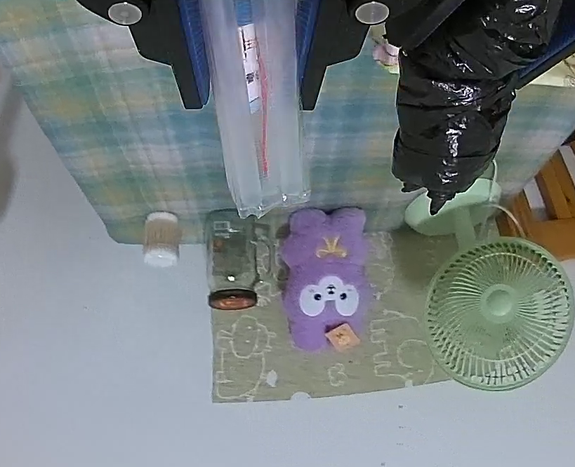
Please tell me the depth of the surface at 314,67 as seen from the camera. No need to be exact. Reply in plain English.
10 centimetres, roughly.
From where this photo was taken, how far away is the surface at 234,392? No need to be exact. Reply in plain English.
Roughly 66 centimetres.
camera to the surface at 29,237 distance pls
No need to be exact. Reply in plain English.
74 centimetres, roughly.
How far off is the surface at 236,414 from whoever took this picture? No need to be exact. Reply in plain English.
The surface at 236,414 sits about 64 centimetres away.
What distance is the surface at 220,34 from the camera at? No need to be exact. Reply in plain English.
About 9 centimetres.
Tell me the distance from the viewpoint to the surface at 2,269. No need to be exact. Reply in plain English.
Its depth is about 71 centimetres.
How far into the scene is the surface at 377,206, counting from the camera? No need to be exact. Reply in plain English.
69 centimetres or so.
